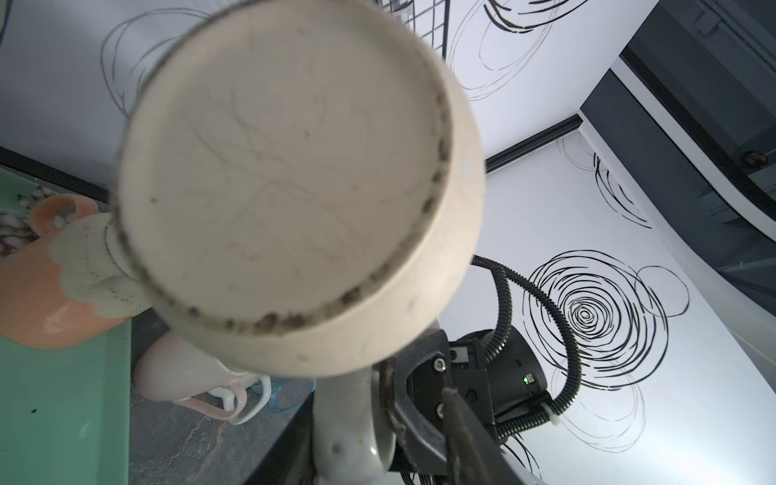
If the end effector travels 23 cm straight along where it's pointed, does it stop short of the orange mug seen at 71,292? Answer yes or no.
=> No.
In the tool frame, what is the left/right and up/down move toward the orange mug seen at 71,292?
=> Left 23.9 cm, then down 3.4 cm.
